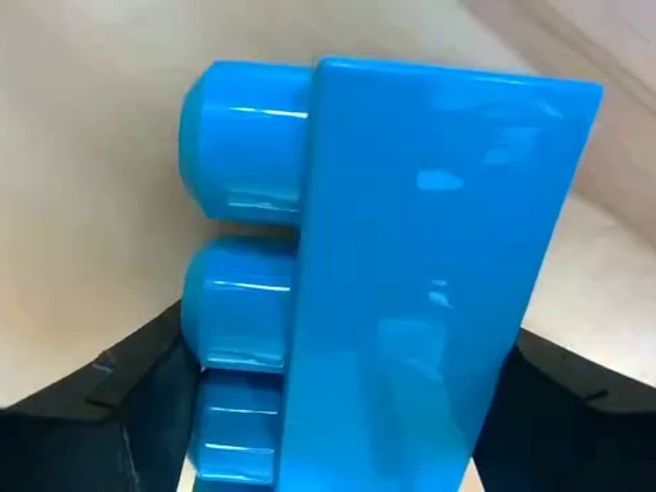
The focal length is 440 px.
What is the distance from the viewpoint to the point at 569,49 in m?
0.10

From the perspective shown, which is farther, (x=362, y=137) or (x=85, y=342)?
(x=85, y=342)

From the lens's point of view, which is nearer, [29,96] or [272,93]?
[272,93]

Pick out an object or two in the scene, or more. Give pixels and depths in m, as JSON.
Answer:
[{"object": "chunky light-blue block", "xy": [401, 274], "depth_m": 0.073}]

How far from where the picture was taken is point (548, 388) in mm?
70

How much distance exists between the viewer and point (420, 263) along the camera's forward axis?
72 millimetres

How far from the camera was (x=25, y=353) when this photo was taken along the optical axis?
132 millimetres

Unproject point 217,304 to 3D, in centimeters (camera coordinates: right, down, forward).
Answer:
(-2.0, 1.0, 7.7)

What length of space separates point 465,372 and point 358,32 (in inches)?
2.84

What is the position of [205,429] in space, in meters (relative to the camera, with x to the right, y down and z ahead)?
(-0.025, 0.037, 0.088)

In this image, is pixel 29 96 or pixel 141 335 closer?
pixel 141 335

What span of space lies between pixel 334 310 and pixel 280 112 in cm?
3.3

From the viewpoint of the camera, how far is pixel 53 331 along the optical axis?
0.423 feet

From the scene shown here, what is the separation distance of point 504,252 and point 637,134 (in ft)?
0.20

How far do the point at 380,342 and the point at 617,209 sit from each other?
75 mm

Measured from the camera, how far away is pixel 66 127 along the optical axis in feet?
0.34

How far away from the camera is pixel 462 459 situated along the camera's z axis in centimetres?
8.8

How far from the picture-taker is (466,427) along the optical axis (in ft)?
0.28
